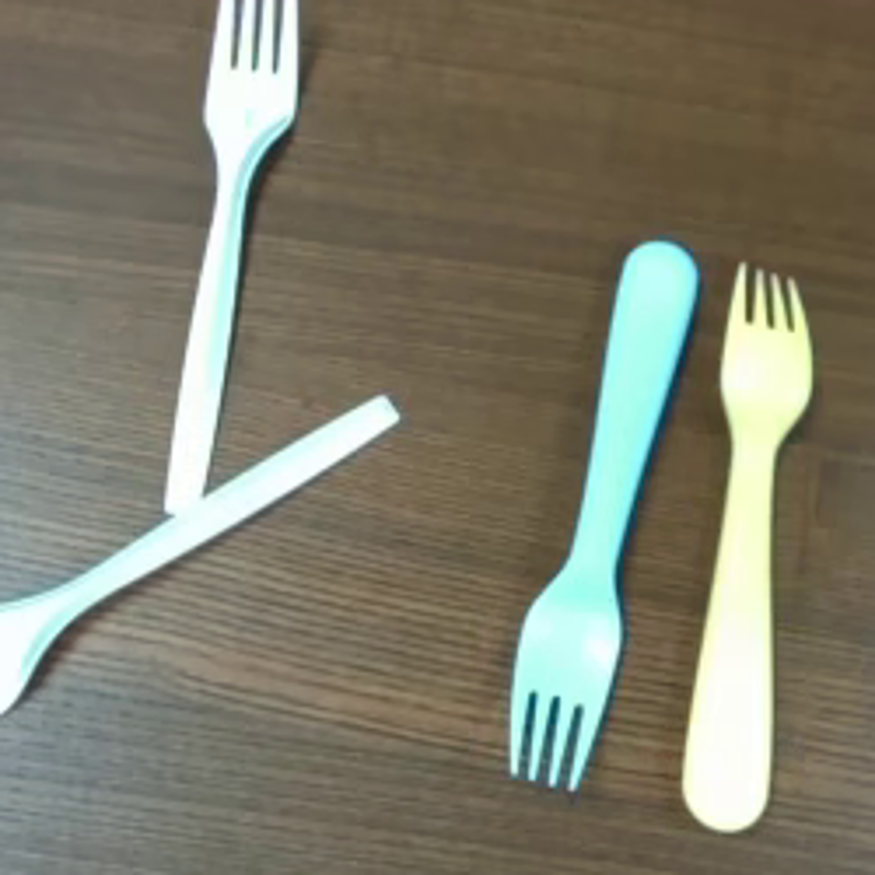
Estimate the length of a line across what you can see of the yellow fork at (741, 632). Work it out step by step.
Physical size ~ 15.8 cm
Edge pixels: (722, 831), (776, 277)
Apparent size = sqrt((776 - 722)**2 + (831 - 277)**2) = 557 px
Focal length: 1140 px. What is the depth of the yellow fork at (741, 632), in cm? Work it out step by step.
Depth = focal length * physical size / apparent size = 1140 * 15.8 / 557 = 32.3 cm
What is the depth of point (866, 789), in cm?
29.1
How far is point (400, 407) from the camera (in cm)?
31.6
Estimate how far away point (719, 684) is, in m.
0.294
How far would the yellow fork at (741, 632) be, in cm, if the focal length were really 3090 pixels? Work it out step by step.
Depth = focal length * physical size / apparent size = 3090 * 15.8 / 557 = 87.7 cm
